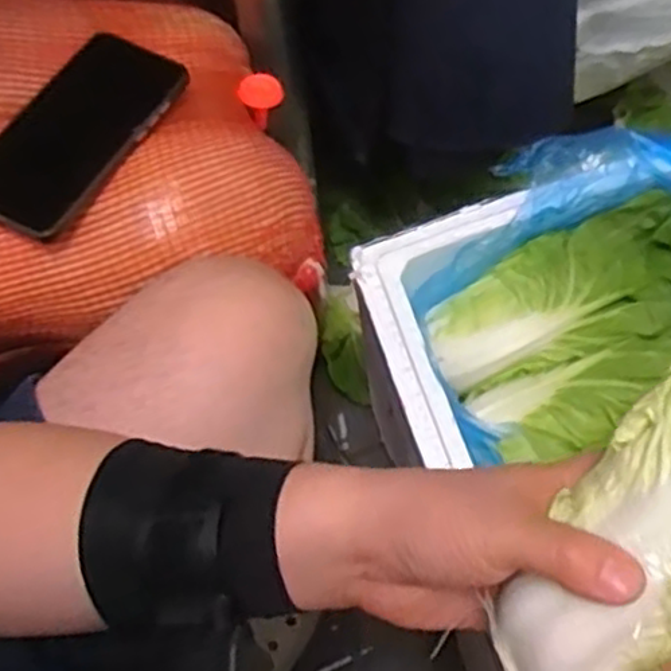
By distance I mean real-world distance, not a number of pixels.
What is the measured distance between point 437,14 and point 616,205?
0.684 ft

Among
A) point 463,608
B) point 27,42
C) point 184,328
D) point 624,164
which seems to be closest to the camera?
point 463,608

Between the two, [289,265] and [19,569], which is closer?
[19,569]

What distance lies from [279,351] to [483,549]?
0.21m

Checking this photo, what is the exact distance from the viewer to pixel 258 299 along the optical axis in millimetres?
504

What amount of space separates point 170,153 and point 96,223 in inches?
2.68

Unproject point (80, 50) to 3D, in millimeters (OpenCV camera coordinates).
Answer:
(-177, -199, 602)

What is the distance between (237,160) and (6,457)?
27.1 cm

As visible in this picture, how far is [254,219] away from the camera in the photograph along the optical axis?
0.58 metres

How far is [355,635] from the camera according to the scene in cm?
80.6

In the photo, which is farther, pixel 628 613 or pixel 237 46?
pixel 237 46

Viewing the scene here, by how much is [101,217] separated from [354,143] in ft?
0.88

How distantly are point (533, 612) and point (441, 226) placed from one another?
39.1 cm

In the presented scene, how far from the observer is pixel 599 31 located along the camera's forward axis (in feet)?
2.73

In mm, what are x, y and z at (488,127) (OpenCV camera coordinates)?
(141, -191, 774)

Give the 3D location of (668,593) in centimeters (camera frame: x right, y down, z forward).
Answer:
(11.9, 9.2, 30.6)

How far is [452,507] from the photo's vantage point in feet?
1.12

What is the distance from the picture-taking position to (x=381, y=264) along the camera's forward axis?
2.144 ft

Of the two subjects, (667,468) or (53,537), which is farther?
(53,537)

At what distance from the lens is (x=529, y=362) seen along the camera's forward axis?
670 mm

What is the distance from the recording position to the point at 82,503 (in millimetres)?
396

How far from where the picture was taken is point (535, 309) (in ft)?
2.16

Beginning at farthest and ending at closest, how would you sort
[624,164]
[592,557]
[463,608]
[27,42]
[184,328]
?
[624,164], [27,42], [184,328], [463,608], [592,557]
